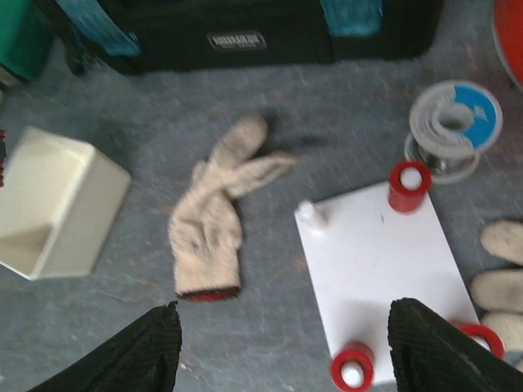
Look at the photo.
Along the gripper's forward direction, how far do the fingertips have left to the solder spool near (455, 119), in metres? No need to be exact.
0.19 m
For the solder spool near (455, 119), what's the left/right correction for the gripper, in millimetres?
right: 138 mm
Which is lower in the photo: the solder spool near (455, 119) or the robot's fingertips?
the robot's fingertips
